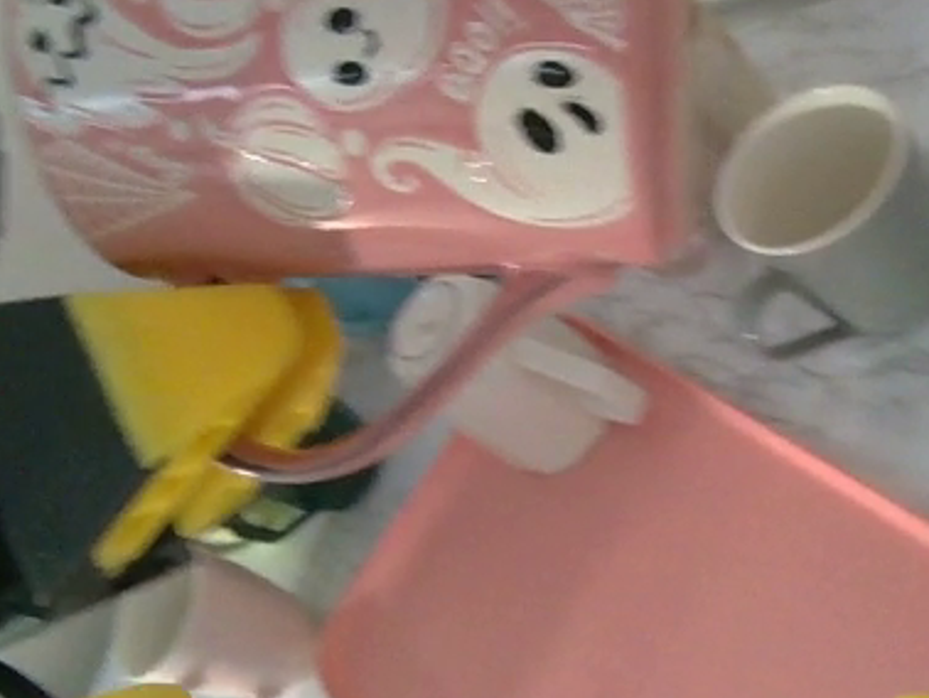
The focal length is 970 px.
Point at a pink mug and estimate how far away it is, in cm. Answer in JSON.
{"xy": [391, 47], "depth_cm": 15.5}
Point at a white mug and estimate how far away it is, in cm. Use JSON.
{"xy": [544, 399], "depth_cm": 49.8}
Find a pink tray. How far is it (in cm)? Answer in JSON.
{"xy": [615, 674], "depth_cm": 46.3}
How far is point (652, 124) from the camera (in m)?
0.155
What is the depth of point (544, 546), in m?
0.527
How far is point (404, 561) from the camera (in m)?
0.595
